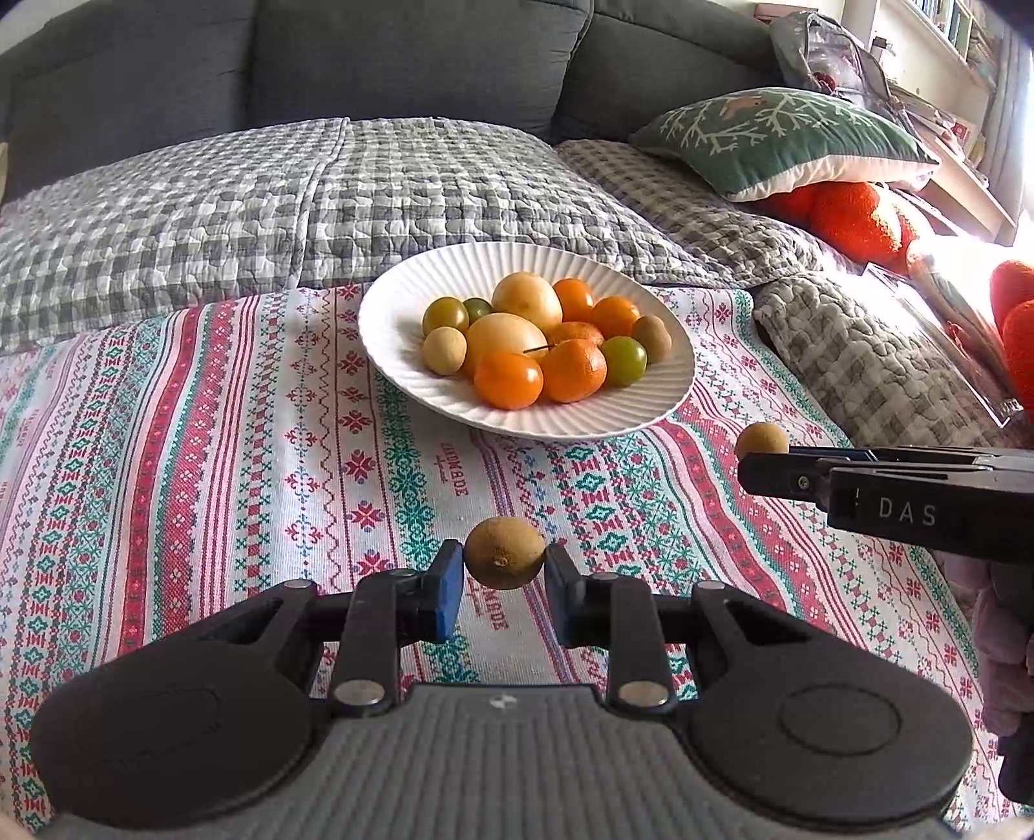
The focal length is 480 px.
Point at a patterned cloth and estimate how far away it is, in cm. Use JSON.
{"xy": [226, 452], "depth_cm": 23.2}
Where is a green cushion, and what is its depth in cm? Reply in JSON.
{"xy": [782, 135], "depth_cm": 40.8}
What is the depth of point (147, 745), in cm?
3.9
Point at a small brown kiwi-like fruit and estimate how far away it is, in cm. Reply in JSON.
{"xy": [506, 552], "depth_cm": 14.5}
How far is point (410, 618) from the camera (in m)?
0.10
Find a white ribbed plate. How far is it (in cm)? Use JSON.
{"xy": [401, 303], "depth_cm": 29.7}
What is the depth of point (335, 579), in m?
0.20
